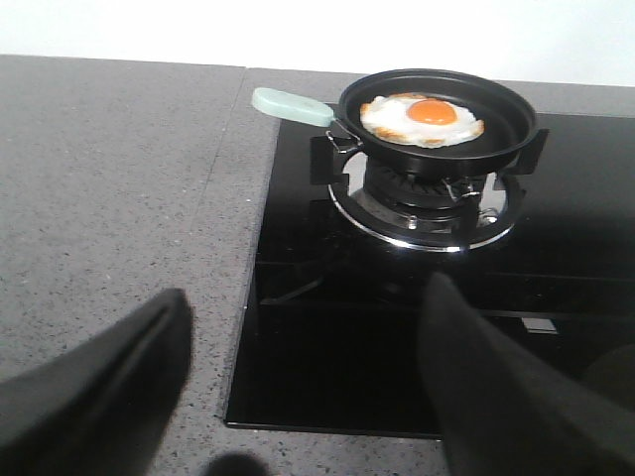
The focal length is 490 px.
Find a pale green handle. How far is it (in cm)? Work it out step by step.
Location: (276, 103)
Edges: (252, 97), (334, 117)
Apparent size = √((334 − 252)² + (117 − 97)²) = 84 px
Real size ≈ 6.3 cm
Distance from the camera = focal length × real size ÷ apparent size = 490 × 6.3 ÷ 84 = 36.8 cm
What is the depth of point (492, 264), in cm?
39.1
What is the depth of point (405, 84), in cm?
47.0
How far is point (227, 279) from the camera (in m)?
0.375
